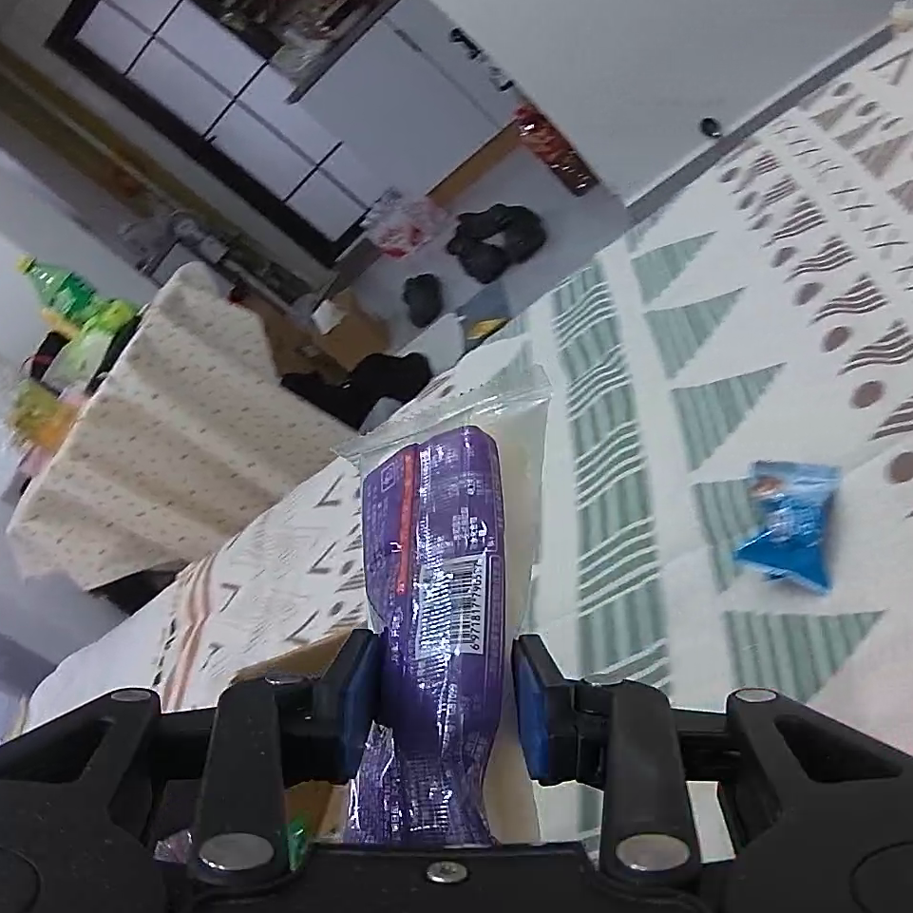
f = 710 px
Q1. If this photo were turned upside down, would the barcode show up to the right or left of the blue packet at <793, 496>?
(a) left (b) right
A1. b

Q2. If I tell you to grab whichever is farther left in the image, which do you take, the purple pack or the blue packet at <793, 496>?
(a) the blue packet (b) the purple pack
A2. b

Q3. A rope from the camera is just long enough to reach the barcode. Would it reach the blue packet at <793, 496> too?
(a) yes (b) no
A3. b

